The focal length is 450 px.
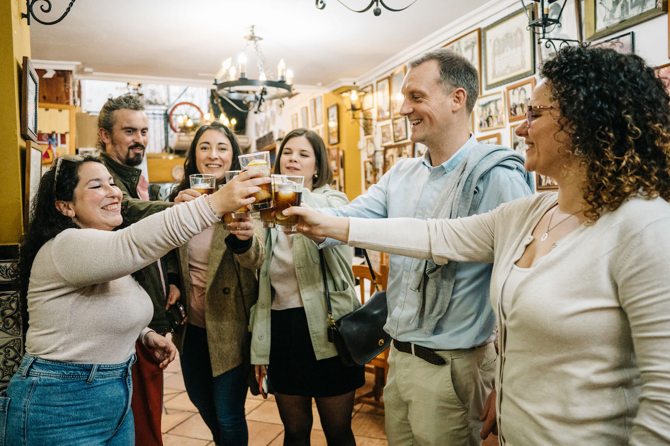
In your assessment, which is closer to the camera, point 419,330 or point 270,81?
point 419,330

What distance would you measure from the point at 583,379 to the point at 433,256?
1.82 ft

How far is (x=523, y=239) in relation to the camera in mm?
1215

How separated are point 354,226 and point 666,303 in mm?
864

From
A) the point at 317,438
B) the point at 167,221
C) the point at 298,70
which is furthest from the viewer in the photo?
the point at 298,70

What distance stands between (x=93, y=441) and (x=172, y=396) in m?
2.49

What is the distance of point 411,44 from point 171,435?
15.6 ft

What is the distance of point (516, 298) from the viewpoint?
1.12 meters

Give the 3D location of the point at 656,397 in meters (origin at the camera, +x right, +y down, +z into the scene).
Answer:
(0.65, 0.35, 0.92)

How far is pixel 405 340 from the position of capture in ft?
5.26

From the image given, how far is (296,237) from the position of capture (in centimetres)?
202

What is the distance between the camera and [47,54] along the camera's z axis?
18.2ft

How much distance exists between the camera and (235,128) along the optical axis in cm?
1412

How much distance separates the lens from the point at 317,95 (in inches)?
331

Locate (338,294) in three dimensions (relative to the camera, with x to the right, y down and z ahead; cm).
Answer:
(2, 32, 200)

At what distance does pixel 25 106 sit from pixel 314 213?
4.68 feet

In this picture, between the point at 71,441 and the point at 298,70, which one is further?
the point at 298,70

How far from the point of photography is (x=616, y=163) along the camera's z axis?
1030 mm

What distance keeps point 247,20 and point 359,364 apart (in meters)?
3.84

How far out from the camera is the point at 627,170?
101 centimetres

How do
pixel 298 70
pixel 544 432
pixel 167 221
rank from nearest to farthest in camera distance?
1. pixel 544 432
2. pixel 167 221
3. pixel 298 70

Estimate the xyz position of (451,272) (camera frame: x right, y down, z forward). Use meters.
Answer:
(0.40, 0.17, 1.53)

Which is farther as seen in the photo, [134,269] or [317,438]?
[317,438]
